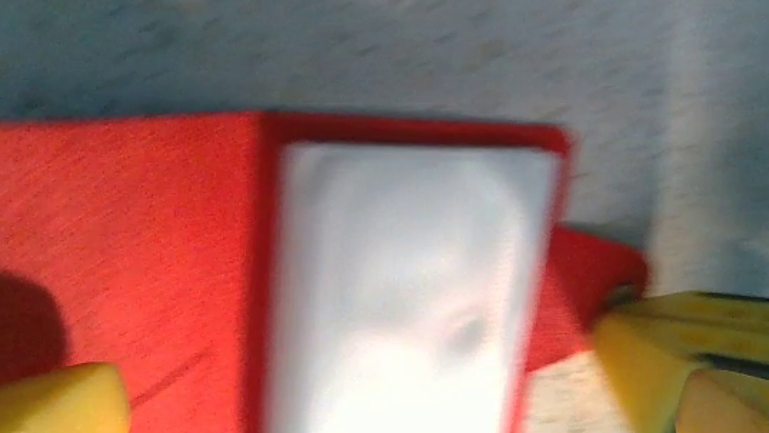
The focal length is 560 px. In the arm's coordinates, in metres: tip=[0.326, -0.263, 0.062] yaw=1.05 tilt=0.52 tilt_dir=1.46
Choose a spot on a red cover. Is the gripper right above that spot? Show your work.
Red cover: pixel (112, 240)
Spot straight below the gripper: (318, 298)
Gap right in the image ≈ -0.041 m
Gap up in the image ≈ 0.020 m
Image right, in the arm's axes = (cos(yaw), sin(yaw)) = (cos(1.05), sin(1.05)) = (0.498, 0.867)
Image up, in the arm's axes = (-sin(yaw), cos(yaw)) = (-0.867, 0.498)
Move = gap right × image right + gap up × image up = -0.041 × (0.498, 0.867) + 0.020 × (-0.867, 0.498) = (-0.038, -0.026) m
Target = tip + move = (0.326, -0.263) + (-0.038, -0.026) = (0.288, -0.289) m
Distance to move = √((-0.038)² + (-0.026)²) = 0.046 m
Lined up (within 0.02 m)? 0.046 ≥ 0.02, so no
